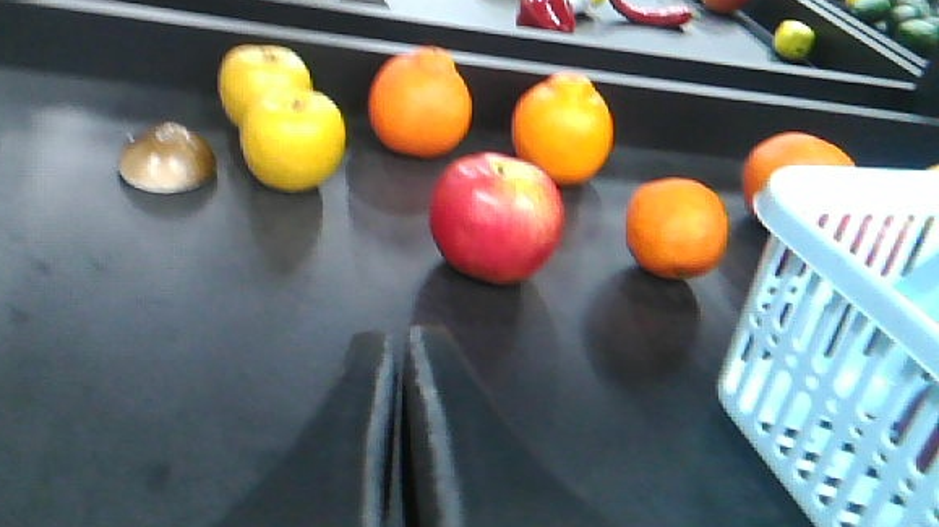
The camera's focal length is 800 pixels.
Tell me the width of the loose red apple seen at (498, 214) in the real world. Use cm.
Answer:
9.6 cm.
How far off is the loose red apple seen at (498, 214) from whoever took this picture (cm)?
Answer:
54.7 cm.
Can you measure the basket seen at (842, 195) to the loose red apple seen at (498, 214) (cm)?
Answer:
20.8 cm.
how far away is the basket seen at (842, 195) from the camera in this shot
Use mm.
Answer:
477 mm.
